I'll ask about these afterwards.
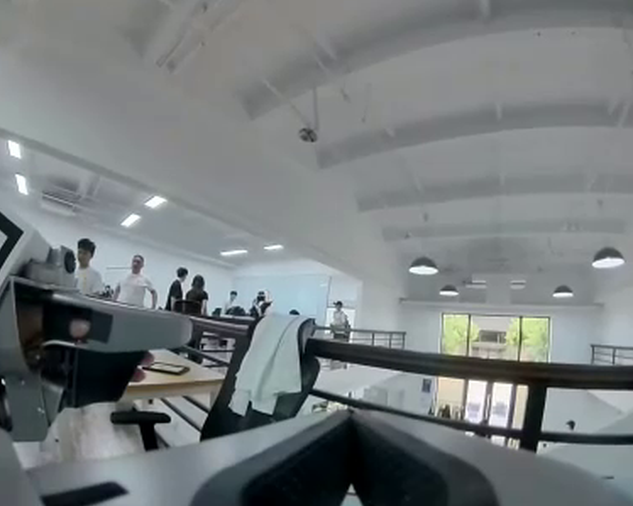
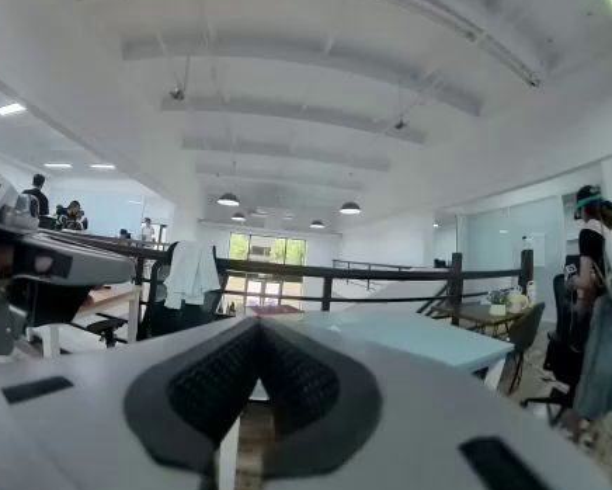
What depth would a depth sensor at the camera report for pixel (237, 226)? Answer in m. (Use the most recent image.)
~6.50 m.
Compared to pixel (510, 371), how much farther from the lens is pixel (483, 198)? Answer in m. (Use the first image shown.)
~3.54 m.
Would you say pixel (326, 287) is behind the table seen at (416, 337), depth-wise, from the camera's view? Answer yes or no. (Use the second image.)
Yes.
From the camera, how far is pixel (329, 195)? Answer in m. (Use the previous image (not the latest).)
~4.85 m.
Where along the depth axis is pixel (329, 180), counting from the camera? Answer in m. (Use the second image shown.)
~6.60 m.
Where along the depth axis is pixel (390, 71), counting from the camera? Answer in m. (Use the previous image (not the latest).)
~2.59 m.
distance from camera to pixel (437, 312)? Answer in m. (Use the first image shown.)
~6.00 m.
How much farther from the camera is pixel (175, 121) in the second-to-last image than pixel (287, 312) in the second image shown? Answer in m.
1.55 m.
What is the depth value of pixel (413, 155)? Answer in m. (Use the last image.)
~4.94 m.
